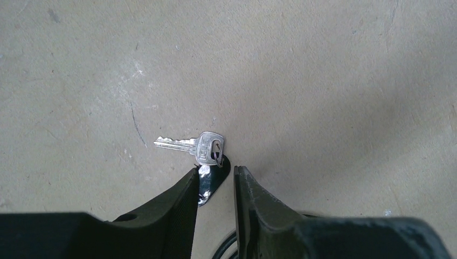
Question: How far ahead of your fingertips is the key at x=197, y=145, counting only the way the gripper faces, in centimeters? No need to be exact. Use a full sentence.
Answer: Depth-wise, along the approach, the key at x=197, y=145 lies in front of the fingers by 3 cm.

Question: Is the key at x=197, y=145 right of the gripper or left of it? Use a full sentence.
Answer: For alignment with the key at x=197, y=145, the direction of travel is left.

